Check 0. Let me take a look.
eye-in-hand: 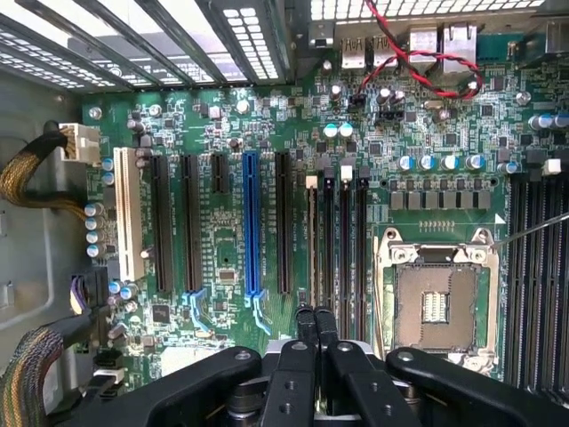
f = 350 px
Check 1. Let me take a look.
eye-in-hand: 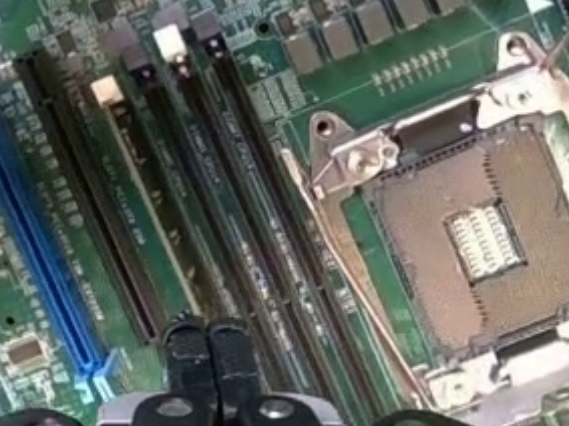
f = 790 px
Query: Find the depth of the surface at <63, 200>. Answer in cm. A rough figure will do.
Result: 22 cm
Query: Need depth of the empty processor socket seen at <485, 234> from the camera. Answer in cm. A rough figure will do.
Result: 24 cm
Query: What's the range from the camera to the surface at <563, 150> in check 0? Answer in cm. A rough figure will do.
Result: 20 cm
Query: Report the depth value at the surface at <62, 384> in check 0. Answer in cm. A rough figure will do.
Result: 23 cm
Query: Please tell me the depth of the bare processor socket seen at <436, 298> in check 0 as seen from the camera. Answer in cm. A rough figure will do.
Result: 22 cm
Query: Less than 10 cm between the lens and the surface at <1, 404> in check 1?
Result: No
